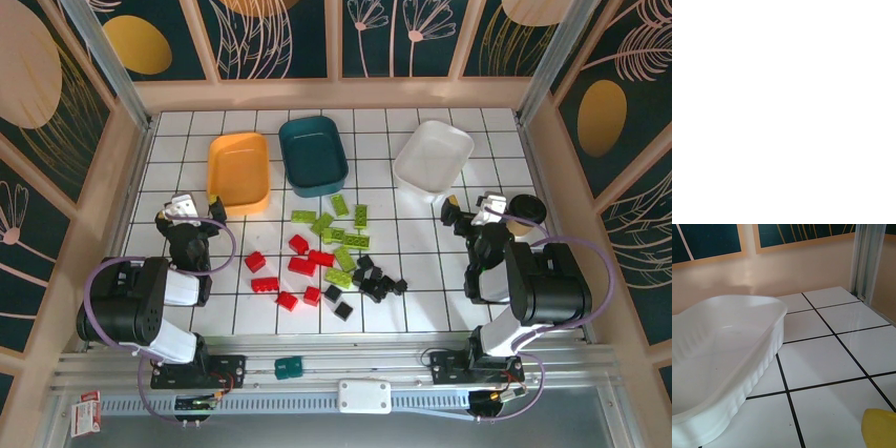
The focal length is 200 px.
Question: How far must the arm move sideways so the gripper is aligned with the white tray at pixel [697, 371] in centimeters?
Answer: It's 9.2 cm to the left.

